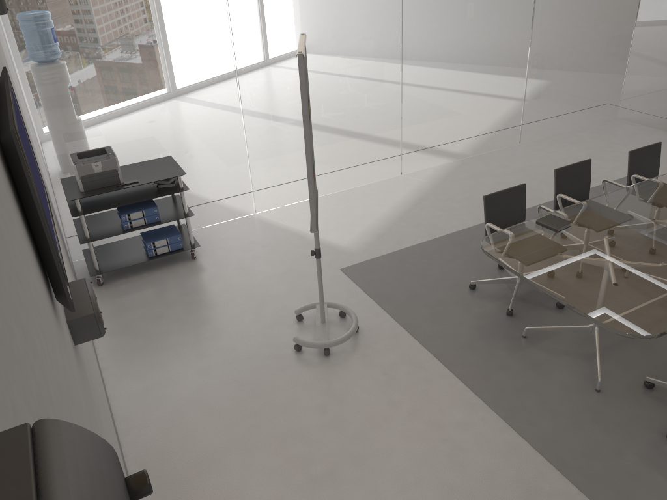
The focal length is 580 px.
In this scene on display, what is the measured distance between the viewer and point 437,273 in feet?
16.4

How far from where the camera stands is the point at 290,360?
4095 millimetres

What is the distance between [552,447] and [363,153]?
13.3 feet

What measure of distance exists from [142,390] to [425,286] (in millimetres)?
2337

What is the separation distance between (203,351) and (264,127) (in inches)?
102

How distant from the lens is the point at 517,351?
4042 millimetres

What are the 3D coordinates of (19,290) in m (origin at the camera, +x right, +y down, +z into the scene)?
(-0.60, 0.08, 1.11)

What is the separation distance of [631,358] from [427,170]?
3.66 meters

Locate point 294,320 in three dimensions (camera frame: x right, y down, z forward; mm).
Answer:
(-307, 551, 4507)

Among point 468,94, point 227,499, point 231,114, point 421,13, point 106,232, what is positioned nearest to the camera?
point 227,499

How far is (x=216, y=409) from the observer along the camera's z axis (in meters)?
3.71

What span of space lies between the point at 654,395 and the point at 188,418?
293 centimetres

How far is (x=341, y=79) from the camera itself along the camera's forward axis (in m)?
6.05

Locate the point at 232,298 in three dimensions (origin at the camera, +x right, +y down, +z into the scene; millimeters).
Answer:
(-846, 405, 4824)

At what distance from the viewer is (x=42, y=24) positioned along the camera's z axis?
461 cm

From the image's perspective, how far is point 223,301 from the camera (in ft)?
15.7

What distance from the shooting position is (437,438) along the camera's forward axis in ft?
11.2

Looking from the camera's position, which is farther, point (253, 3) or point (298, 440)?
point (253, 3)

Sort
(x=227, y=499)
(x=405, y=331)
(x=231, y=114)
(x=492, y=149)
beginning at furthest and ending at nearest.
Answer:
1. (x=492, y=149)
2. (x=231, y=114)
3. (x=405, y=331)
4. (x=227, y=499)

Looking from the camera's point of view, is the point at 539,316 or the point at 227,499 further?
the point at 539,316

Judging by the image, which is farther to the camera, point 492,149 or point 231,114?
point 492,149

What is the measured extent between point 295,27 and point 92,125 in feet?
6.93

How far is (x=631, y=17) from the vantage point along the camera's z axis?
7.67 meters
